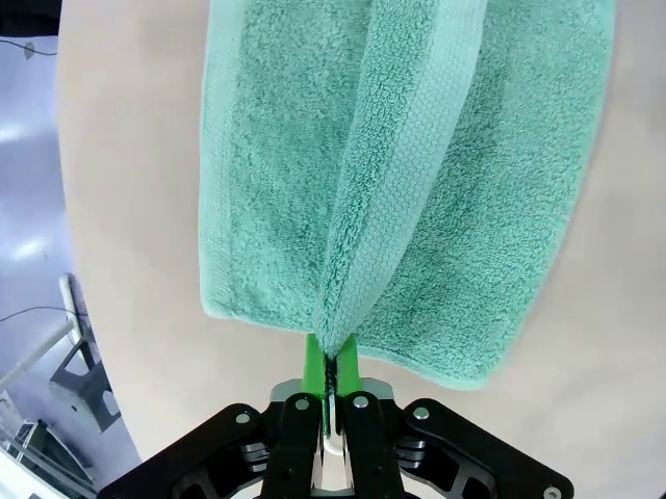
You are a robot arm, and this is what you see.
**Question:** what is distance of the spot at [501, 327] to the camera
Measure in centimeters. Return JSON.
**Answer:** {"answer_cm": 18.4}

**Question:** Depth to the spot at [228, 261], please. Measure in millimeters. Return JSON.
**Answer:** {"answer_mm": 201}

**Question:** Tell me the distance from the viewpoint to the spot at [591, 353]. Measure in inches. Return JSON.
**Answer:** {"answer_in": 7.3}

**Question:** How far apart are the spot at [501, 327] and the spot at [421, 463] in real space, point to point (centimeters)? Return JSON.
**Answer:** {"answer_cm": 11.2}

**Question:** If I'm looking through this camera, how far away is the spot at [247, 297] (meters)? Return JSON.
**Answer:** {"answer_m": 0.208}

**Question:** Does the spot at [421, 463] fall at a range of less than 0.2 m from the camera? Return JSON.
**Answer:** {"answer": true}

